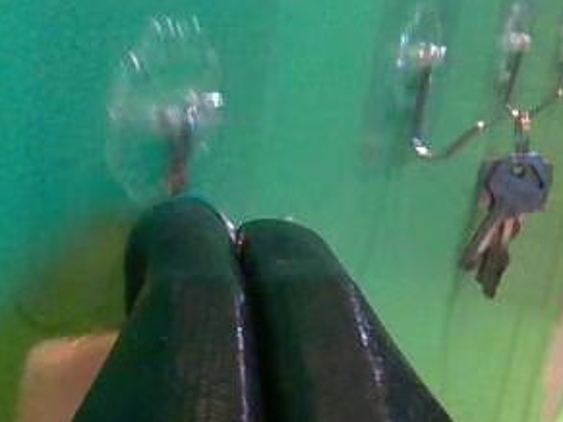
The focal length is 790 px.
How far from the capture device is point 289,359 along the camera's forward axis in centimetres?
6.9

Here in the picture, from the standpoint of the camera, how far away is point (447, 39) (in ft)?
0.585

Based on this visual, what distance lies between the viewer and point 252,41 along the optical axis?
0.117 meters

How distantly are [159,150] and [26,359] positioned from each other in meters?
0.033

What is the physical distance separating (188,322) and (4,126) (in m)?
0.032

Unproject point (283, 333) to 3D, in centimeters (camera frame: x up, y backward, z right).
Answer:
(-1.1, -7.1, 0.0)

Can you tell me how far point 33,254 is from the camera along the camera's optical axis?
94 mm

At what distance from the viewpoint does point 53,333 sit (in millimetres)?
100

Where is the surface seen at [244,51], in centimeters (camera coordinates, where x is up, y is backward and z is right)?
(2.4, -11.6, -0.6)

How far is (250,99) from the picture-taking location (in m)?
0.121

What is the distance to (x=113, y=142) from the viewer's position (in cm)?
10.0

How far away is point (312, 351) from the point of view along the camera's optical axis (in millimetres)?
69

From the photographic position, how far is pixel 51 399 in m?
0.103

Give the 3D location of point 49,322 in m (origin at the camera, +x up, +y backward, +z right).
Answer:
(-0.014, -0.099, -0.030)

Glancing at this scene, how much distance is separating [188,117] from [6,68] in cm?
3.3
